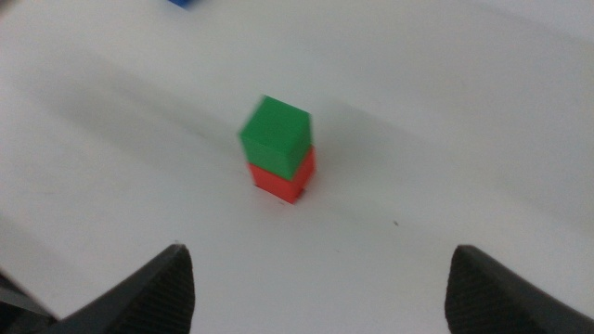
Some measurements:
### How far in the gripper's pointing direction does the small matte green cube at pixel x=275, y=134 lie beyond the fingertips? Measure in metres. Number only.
0.268

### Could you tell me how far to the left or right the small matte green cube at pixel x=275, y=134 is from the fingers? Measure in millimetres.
left: 28

